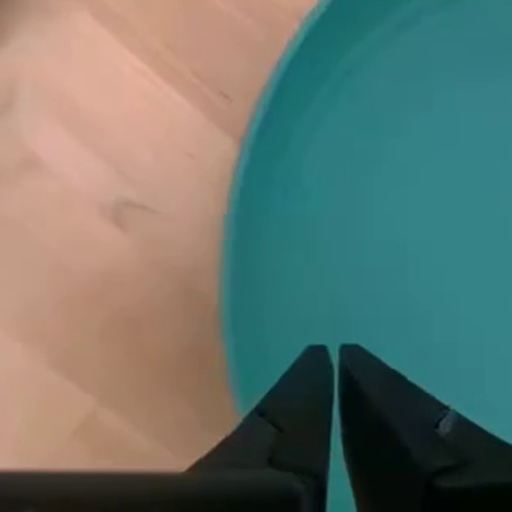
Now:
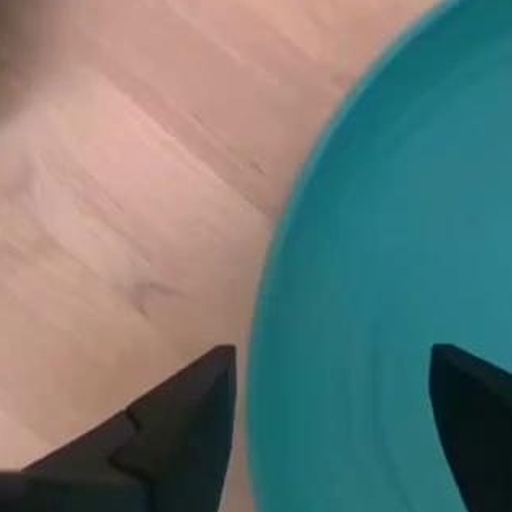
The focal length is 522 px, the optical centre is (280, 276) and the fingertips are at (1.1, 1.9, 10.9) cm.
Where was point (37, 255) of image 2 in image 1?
[24, 176]
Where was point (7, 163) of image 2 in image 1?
out of view
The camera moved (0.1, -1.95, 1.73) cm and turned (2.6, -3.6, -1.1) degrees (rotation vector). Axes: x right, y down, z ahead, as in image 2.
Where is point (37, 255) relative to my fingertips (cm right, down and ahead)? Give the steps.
Match in image 1: (24, 176)
Lens distortion: small
Corrected for the turn = (24, 176) rotated by (-2.6, 3.6, 1.1) degrees = (67, 198)
Shift in y = 198 - 255 = -57 px
Pixels from centre = 198 - 276 = -78 px
Depth = (focal length · move down - pixels from centre · move ahead) / shift = (522 · (-1.95) - (-78) · 1.73) / (-57) = (-1017.9 - (-134.94)) / (-57) = -882.96 / (-57) = 15.5 cm
Right of the camera = (x - centre x) · depth / focal length = (37 - 280) · 15.5 / 522 = -7.2 cm
Down from the camera = (y - centre y) · depth / focal length = (255 - 276) · 15.5 / 522 = -0.6 cm
From the fingertips = (right, down, depth) - fingertips = (-7.2, -0.6, 15.5) - (1.1, 1.9, 10.9) = (-8.3, -2.5, 4.6) cm
Would the fingertips close on that exact spot? no
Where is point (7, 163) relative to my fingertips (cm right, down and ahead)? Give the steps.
Match in image 1: out of view, so can't triangulate
Depth by eye ≈ 15.1 cm
Right of the camera = (x - centre x) · depth / focal length = (7 - 280) · 15.1 / 522 = -7.9 cm
Down from the camera = (y - centre y) · depth / focal length = (163 - 276) · 15.1 / 522 = -3.3 cm
From the fingertips = (right, down, depth) - fingertips = (-7.9, -3.3, 15.1) - (1.1, 1.9, 10.9) = (-9.0, -5.2, 4.2) cm
Would the fingertips close on that exact spot? no
